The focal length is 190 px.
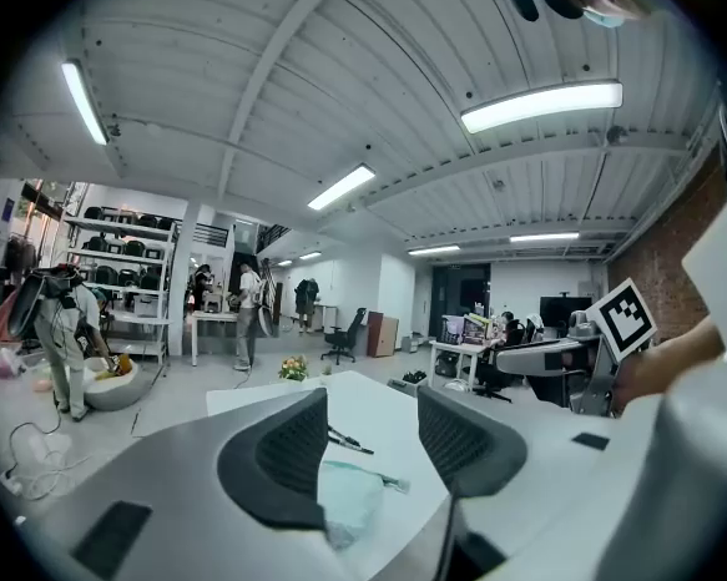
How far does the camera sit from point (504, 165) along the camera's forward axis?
56.50 inches

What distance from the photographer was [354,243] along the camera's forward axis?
4750mm

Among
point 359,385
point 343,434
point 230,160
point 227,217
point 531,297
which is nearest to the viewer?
point 343,434

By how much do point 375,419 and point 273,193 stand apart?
3.492 metres

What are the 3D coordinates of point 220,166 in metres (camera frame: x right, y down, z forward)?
(-2.044, -1.781, 2.060)

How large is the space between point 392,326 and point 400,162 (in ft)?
10.174

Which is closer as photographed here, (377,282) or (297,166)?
(297,166)

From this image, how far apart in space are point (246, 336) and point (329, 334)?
162.1 cm

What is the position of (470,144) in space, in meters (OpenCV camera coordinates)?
(1.079, -1.531, 1.499)

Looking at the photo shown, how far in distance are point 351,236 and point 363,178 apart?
2778 mm

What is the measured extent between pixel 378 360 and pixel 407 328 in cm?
141.9

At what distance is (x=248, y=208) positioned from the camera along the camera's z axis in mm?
3065

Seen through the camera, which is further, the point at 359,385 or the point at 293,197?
the point at 293,197

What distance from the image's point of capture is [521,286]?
12.413 ft

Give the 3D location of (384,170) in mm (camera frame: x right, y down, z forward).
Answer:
(256, -1538, 2171)

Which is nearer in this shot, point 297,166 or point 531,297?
point 297,166

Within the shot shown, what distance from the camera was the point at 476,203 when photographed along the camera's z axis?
8.338ft

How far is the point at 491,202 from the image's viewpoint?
94.18 inches

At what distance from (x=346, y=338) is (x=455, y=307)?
9.784 ft

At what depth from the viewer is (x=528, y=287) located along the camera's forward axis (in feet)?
12.071

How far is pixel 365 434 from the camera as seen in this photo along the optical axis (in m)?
0.456

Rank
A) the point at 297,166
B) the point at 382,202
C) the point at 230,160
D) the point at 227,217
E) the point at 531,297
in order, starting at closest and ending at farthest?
the point at 230,160 < the point at 297,166 < the point at 382,202 < the point at 531,297 < the point at 227,217

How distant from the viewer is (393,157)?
1.928 meters
